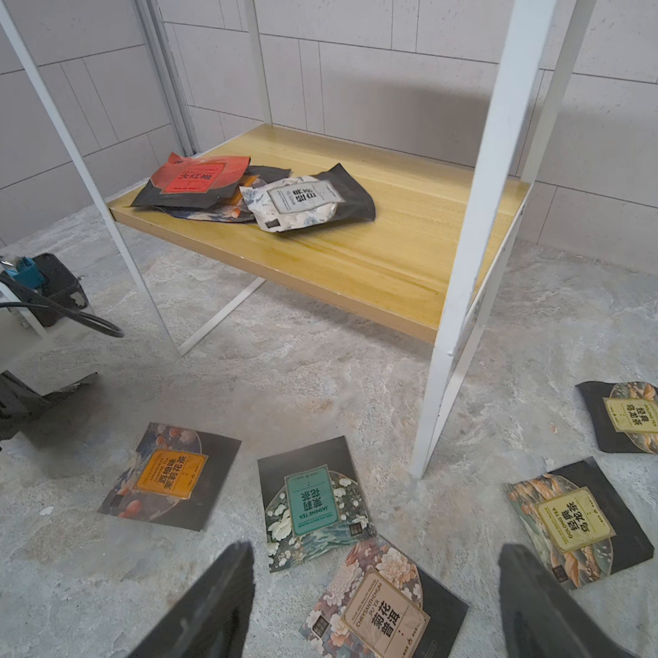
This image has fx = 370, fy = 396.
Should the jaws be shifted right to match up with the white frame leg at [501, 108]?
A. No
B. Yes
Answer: B. Yes
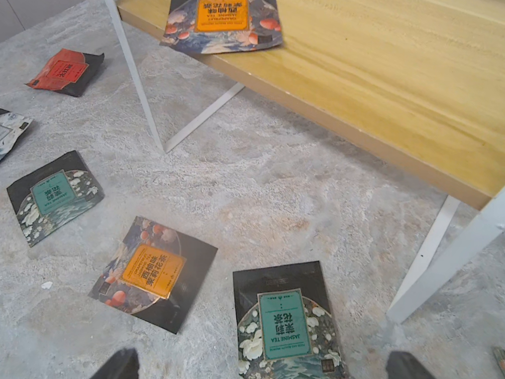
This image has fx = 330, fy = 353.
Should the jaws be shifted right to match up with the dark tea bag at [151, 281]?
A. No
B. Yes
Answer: A. No
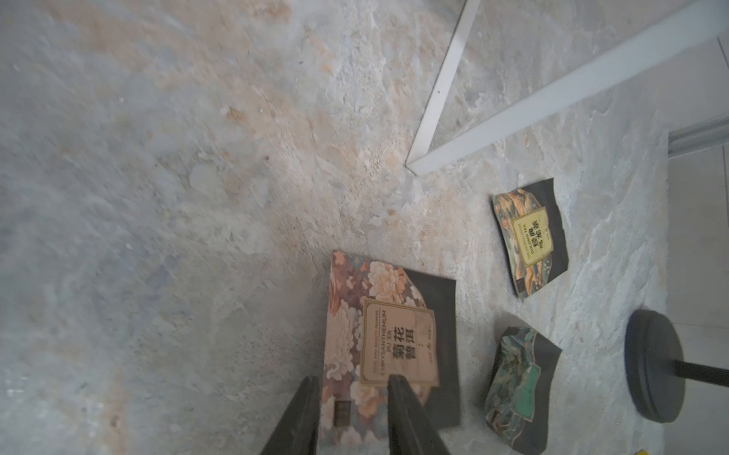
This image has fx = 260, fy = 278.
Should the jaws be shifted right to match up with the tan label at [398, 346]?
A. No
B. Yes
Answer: B. Yes
